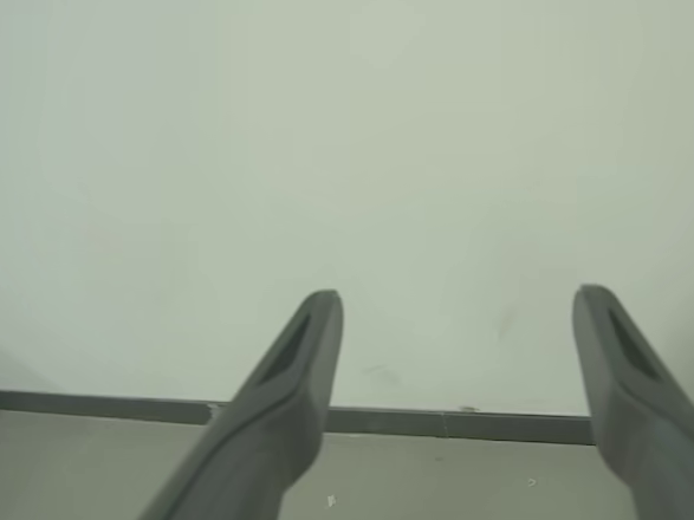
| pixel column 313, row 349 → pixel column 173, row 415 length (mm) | 907 |
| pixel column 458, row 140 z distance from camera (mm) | 532 |
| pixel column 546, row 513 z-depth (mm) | 616 |
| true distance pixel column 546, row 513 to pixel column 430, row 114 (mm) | 450 |
